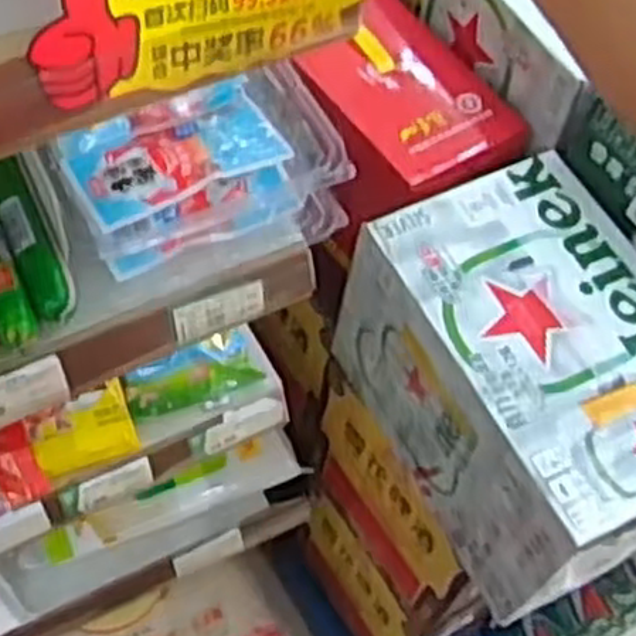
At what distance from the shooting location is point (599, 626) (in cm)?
113.6

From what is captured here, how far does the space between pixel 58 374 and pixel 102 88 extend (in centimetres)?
23.8

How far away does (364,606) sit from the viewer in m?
1.278

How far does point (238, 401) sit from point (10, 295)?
0.880ft

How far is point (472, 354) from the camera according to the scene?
28.63 inches

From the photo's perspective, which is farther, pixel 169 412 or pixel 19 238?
pixel 169 412

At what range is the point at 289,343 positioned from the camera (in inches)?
43.64

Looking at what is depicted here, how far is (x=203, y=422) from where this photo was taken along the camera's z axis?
30.65 inches

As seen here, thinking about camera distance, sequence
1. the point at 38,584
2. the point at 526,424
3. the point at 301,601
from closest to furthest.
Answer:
1. the point at 526,424
2. the point at 38,584
3. the point at 301,601

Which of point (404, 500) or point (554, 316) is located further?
point (404, 500)

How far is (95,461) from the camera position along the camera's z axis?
2.430 feet

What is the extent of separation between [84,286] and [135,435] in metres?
0.203

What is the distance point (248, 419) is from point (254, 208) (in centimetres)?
22.6

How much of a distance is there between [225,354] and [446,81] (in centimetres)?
29.6

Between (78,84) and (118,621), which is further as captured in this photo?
(118,621)

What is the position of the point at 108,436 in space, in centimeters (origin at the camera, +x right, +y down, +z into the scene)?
(-15.5, 8.8, 74.8)

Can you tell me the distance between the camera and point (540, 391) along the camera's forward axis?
714 millimetres

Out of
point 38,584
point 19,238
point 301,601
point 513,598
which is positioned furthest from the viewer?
point 301,601

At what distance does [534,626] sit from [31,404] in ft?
2.855

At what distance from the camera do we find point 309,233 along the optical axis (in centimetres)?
63.9

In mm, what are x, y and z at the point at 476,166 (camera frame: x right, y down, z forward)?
(124, -120, 808)

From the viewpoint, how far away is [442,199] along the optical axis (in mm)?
791

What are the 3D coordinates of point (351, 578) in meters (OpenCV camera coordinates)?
(0.039, 0.316, 1.277)
